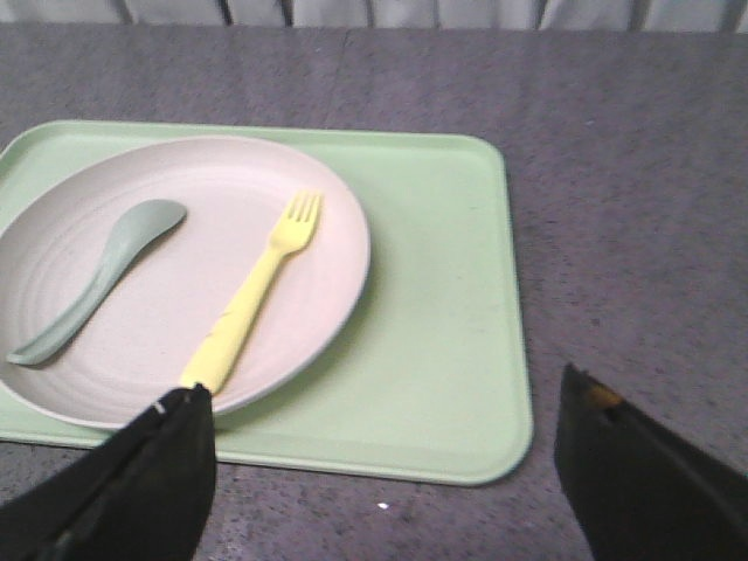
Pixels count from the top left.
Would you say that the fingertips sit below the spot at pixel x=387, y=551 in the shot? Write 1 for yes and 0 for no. 0
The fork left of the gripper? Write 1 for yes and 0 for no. 1
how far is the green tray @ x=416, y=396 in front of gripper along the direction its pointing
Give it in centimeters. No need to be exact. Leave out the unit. 16
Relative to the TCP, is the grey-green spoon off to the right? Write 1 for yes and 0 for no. 0
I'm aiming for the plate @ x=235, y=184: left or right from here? left
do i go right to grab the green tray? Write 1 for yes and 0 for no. 1
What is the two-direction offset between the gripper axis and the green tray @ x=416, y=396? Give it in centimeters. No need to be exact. 2 right and 10 down
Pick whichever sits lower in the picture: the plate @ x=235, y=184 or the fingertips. the fingertips
